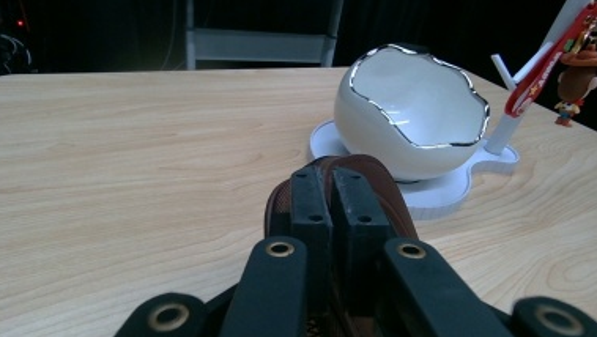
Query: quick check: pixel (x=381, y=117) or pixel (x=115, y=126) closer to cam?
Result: Pixel (x=381, y=117)
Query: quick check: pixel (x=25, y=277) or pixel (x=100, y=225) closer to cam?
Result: Pixel (x=25, y=277)
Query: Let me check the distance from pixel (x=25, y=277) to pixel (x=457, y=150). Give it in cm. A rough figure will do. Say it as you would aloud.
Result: Thirty-one centimetres
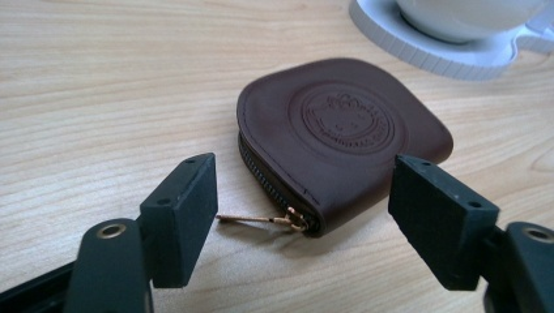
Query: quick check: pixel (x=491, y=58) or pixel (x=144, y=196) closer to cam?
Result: Pixel (x=144, y=196)
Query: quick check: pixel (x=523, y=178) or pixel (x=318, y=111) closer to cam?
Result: Pixel (x=318, y=111)
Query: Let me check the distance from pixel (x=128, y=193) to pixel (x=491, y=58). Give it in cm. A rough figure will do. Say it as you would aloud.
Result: Thirty-one centimetres
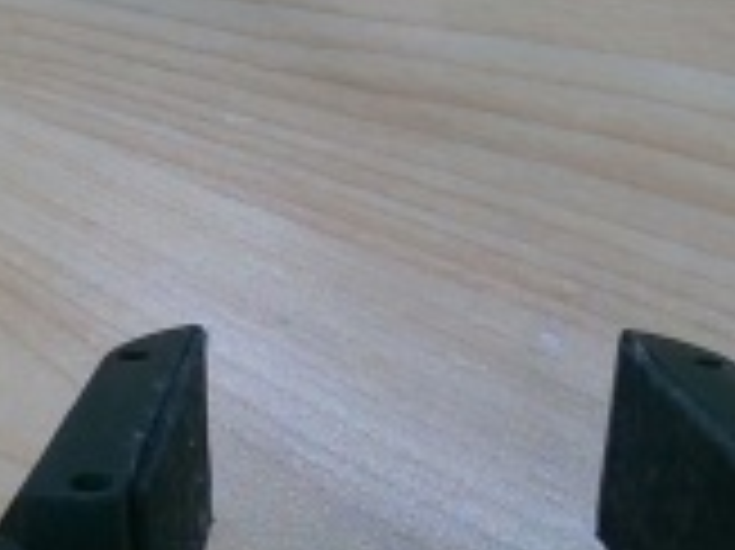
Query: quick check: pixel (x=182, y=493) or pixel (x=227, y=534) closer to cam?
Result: Pixel (x=182, y=493)
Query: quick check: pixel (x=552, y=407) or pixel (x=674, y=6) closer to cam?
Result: Pixel (x=552, y=407)
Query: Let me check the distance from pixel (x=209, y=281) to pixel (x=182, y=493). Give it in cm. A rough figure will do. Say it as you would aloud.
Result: Six centimetres
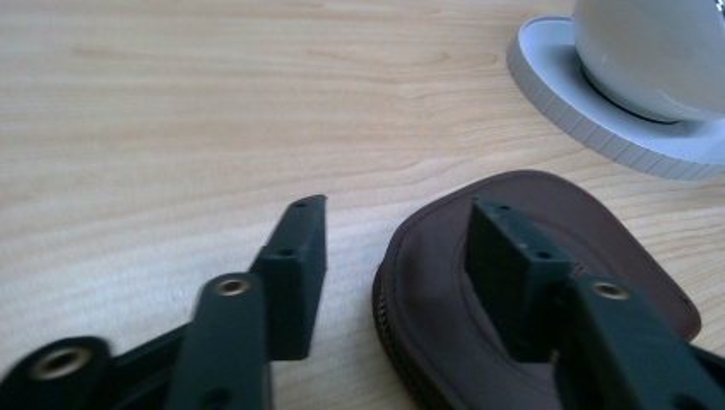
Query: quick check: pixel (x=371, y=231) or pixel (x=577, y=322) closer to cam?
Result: Pixel (x=577, y=322)
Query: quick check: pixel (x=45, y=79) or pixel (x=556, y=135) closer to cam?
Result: Pixel (x=45, y=79)
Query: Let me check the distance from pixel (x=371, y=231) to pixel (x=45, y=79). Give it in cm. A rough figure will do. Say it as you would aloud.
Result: Sixteen centimetres
